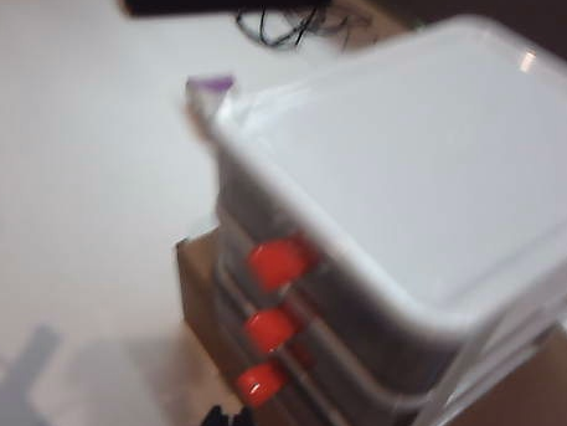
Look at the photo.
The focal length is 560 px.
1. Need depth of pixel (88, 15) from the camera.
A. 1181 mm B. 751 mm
B
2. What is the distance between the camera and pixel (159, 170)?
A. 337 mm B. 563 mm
B
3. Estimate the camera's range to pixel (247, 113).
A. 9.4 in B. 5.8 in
A
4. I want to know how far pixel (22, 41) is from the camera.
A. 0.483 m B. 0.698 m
B
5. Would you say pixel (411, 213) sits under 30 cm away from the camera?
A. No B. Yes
B
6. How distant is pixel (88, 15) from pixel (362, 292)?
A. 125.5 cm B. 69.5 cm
B
